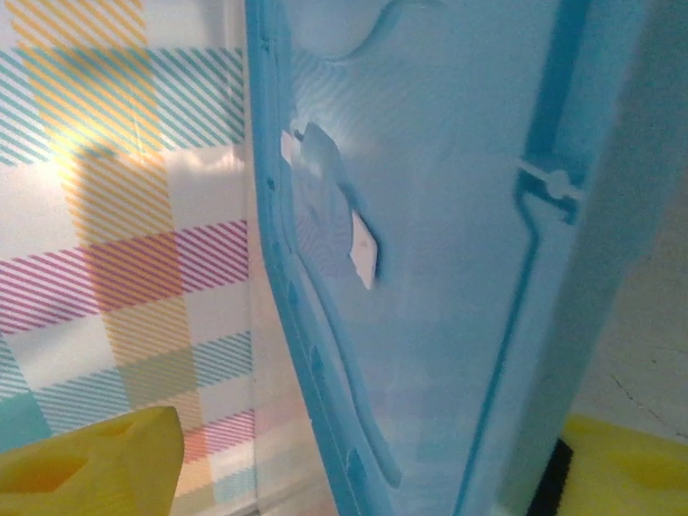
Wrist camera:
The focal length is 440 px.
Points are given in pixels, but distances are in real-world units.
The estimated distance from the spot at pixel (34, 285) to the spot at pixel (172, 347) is 17.4 cm.
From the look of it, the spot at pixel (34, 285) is 41.3 cm from the camera.
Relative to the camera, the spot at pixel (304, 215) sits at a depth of 27.9 cm.
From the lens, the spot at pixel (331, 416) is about 23.3 cm away.
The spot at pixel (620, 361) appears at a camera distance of 14.3 cm.
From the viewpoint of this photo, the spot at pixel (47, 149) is 35.6 cm away.
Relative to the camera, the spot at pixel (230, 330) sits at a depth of 57.2 cm.
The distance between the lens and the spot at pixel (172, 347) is 54.0 cm.
